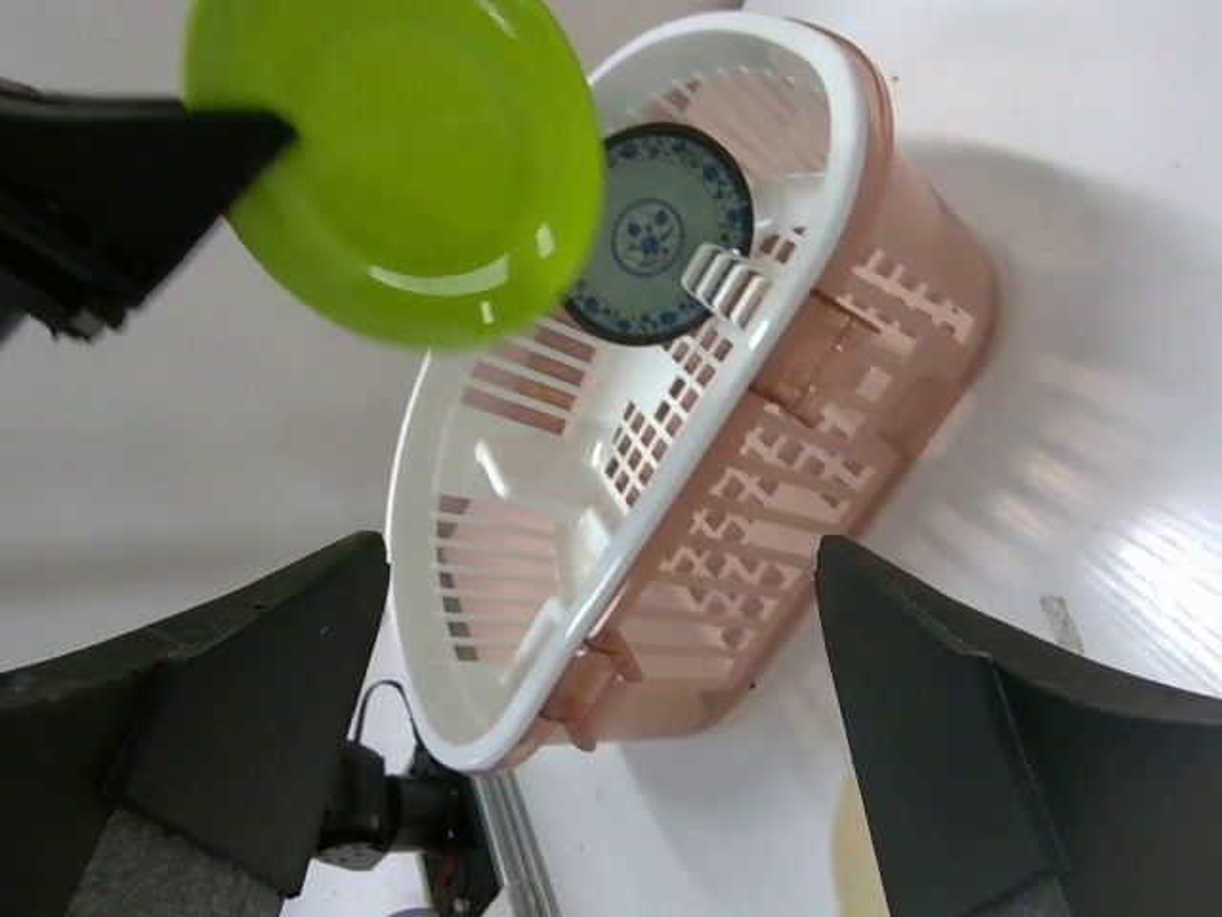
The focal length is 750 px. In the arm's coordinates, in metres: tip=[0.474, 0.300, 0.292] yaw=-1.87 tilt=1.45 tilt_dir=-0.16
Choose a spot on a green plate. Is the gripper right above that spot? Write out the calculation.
Green plate: at (426, 214)
Going straight down, the gripper lands at: (1123, 714)
Error right in the picture ≈ -0.094 m
Error up in the picture ≈ 0.162 m
Picture right, in the arm's axes = (cos(yaw), sin(yaw)) = (cos(-1.87), sin(-1.87)) = (-0.295, -0.956)
Picture up, in the arm's axes = (-sin(yaw), cos(yaw)) = (0.956, -0.295)
Move = error right * picture right + error up * picture up = -0.094 * (-0.295, -0.956) + 0.162 * (0.956, -0.295) = (0.183, 0.042) m
Goal = tip + move = (0.474, 0.300) + (0.183, 0.042) = (0.657, 0.342) m
Length of the move = sqrt(0.183^2 + 0.042^2) = 0.188 m
Lined up (within 0.02 m)? 0.188 >= 0.02, so no
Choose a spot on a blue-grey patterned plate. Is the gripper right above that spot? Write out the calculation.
Blue-grey patterned plate: at (676, 195)
Going straight down, the gripper lands at: (1123, 714)
Error right in the picture ≈ -0.145 m
Error up in the picture ≈ 0.351 m
Picture right, in the arm's axes = (cos(yaw), sin(yaw)) = (cos(-1.87), sin(-1.87)) = (-0.295, -0.956)
Picture up, in the arm's axes = (-sin(yaw), cos(yaw)) = (0.956, -0.295)
Move = error right * picture right + error up * picture up = -0.145 * (-0.295, -0.956) + 0.351 * (0.956, -0.295) = (0.378, 0.035) m
Goal = tip + move = (0.474, 0.300) + (0.378, 0.035) = (0.852, 0.335) m
Length of the move = sqrt(0.378^2 + 0.035^2) = 0.380 m
Lined up (within 0.02 m)? 0.380 >= 0.02, so no
